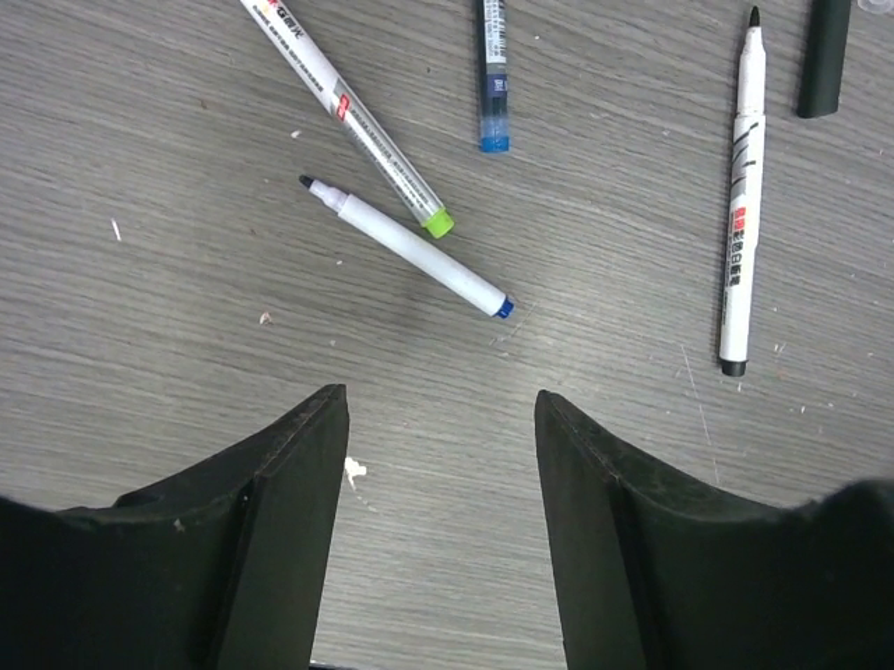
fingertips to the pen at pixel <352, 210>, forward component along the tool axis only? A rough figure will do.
~7 cm
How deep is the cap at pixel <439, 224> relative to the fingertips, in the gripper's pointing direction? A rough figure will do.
~7 cm
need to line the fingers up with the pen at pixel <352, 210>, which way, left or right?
Left
